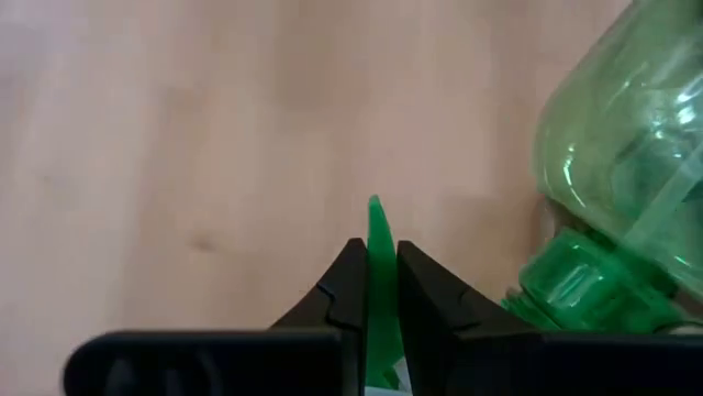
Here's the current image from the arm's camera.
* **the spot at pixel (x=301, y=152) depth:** 0.285 m
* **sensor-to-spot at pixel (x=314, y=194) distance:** 0.277 m
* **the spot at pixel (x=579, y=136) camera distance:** 0.306 m
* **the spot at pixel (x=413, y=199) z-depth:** 0.282 m
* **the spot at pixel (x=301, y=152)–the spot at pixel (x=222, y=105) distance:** 0.076 m
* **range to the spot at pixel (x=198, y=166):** 0.275 m
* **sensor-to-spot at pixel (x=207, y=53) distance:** 0.300 m
